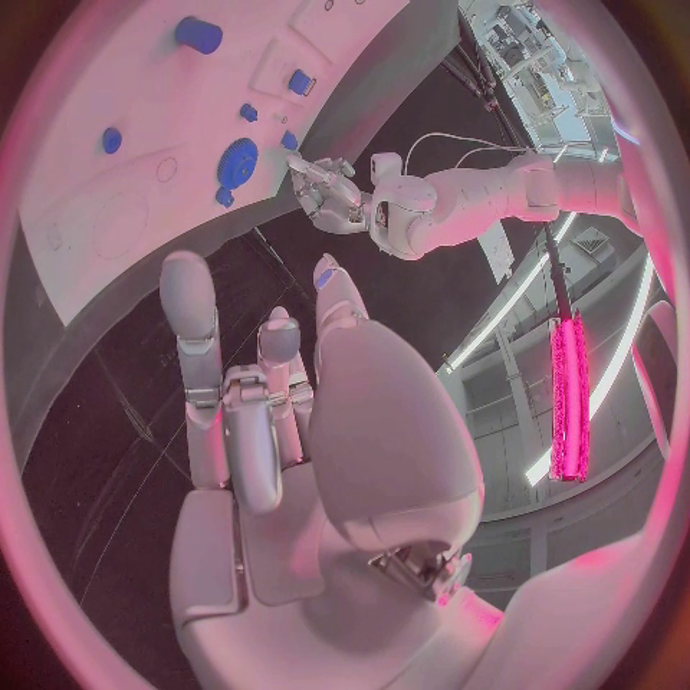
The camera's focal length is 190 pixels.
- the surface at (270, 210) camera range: 39.9 centimeters
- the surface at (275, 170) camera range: 29.2 centimeters
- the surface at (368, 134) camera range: 48.5 centimeters
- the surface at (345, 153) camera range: 48.2 centimeters
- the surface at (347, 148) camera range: 46.2 centimeters
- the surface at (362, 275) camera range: 97.9 centimeters
